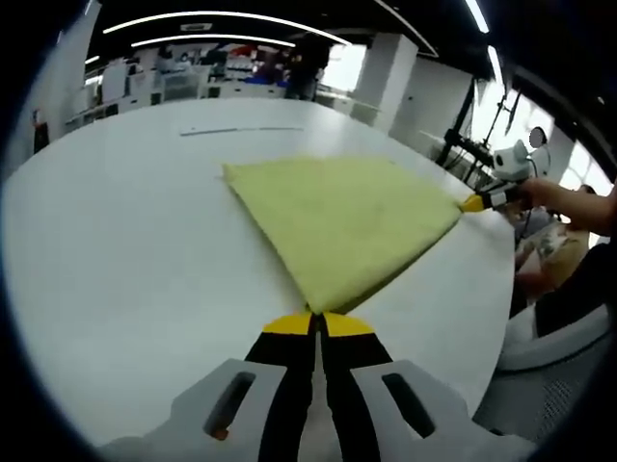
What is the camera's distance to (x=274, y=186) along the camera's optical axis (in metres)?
0.229

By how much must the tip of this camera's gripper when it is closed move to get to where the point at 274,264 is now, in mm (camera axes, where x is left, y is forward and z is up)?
(30, 28, 21)

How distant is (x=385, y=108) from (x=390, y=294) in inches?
184.00

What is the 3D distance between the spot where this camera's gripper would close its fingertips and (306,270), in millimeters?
27

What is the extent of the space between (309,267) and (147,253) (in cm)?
13.4

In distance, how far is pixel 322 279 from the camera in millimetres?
140

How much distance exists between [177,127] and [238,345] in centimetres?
47.5

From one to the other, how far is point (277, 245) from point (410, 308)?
4.74 inches

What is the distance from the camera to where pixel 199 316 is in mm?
104

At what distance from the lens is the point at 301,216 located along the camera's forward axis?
19.4 centimetres

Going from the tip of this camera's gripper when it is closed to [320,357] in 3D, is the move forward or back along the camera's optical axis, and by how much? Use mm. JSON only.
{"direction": "back", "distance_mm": 21}

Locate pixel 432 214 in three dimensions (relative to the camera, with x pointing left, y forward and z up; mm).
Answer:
(-174, 276, 18)

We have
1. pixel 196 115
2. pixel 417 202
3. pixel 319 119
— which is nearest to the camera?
pixel 417 202

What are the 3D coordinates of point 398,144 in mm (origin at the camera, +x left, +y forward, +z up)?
(-286, 641, 287)

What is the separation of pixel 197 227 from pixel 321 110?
34.87 inches

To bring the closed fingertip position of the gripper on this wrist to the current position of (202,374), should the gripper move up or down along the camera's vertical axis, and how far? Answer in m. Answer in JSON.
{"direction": "down", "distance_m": 0.032}

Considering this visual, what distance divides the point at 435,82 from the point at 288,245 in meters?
5.460

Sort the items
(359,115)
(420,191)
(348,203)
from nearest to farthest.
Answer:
(348,203) → (420,191) → (359,115)

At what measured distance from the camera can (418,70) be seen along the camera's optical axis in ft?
11.511

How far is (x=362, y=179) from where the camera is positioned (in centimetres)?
30.1

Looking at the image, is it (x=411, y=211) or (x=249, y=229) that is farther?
(x=411, y=211)

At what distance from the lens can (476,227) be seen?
30.7 centimetres

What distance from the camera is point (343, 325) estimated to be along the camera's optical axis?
9.1 cm

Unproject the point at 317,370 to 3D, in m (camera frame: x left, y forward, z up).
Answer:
(0.000, 0.098, -0.084)

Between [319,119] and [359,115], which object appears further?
[359,115]

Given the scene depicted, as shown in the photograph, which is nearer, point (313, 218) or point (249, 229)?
point (249, 229)

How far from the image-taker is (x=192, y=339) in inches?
3.58
